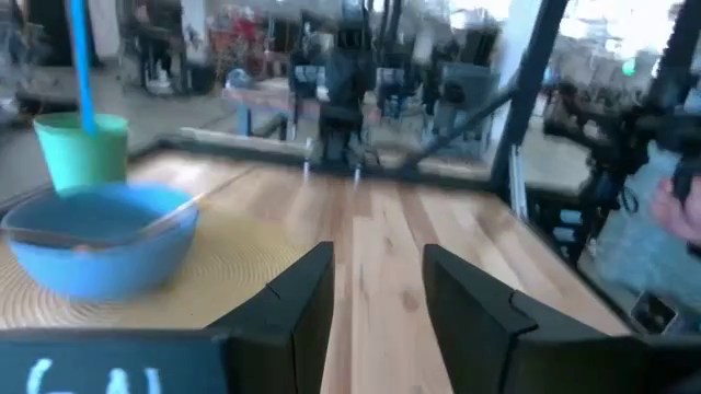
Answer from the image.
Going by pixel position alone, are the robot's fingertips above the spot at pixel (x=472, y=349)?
Yes
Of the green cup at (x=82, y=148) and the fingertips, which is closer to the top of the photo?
The green cup at (x=82, y=148)
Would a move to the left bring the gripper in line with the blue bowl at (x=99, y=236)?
Yes
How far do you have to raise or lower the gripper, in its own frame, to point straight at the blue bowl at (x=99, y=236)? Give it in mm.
105 mm down
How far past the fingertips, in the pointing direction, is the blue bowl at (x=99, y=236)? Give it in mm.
Around 233 mm
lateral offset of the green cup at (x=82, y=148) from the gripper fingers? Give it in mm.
296 mm to the left
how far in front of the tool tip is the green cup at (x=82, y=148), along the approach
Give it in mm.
Around 269 mm
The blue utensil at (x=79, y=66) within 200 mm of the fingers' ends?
No
